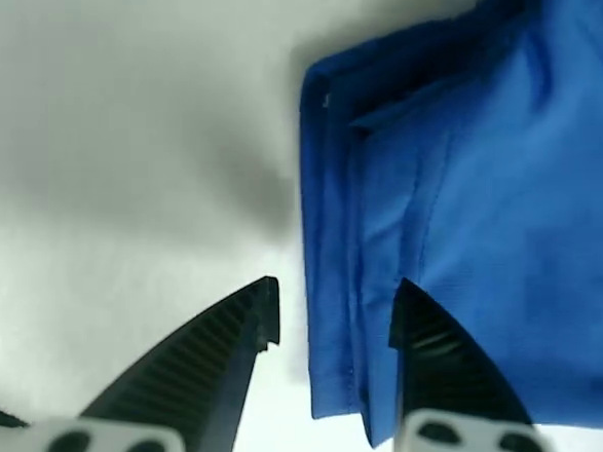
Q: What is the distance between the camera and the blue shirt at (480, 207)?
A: around 13.0 cm
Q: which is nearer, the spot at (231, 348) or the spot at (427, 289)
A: the spot at (231, 348)
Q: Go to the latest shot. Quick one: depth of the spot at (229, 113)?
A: around 12.0 cm
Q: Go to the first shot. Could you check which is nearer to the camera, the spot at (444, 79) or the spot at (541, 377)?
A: the spot at (444, 79)
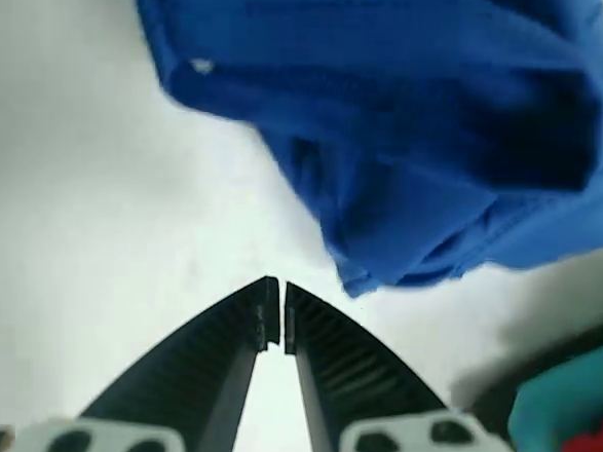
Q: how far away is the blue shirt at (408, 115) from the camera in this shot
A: around 14.0 cm
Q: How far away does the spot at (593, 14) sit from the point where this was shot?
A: around 12.7 cm
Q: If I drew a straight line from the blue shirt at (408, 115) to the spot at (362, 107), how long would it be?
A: around 1.4 cm
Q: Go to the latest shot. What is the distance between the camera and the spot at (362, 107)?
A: around 14.2 cm
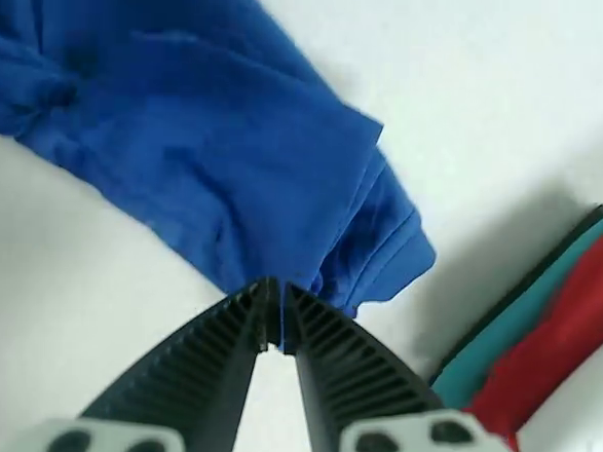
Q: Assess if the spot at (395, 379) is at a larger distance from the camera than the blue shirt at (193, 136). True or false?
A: false
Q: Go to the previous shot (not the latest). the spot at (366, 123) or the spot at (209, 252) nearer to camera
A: the spot at (366, 123)
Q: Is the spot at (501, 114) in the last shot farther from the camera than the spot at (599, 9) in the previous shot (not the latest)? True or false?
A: true
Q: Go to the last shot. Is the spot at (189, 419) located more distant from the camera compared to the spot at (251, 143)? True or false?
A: false
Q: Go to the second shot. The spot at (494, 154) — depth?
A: around 13.8 cm
